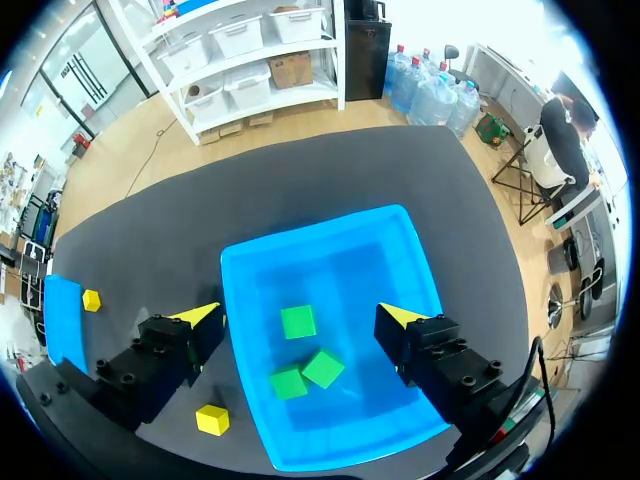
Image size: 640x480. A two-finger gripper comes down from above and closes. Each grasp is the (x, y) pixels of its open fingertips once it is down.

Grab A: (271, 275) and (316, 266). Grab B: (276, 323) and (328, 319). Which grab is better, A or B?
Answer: B

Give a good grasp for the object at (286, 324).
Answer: [[278, 323], [326, 316]]

